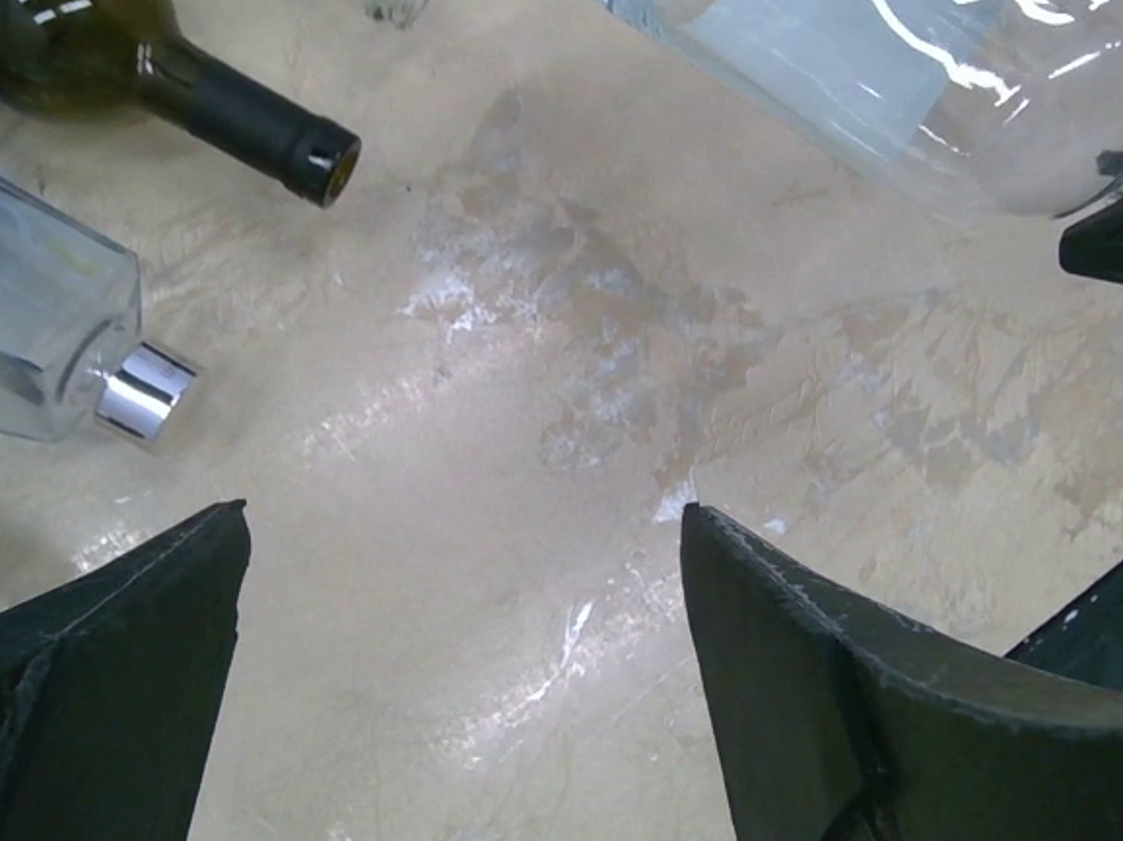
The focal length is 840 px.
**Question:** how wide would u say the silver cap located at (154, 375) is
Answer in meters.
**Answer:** about 0.021 meters

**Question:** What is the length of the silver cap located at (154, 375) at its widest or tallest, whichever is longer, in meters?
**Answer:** about 0.030 meters

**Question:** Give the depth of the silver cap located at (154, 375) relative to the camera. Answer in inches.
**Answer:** about 10.5 inches

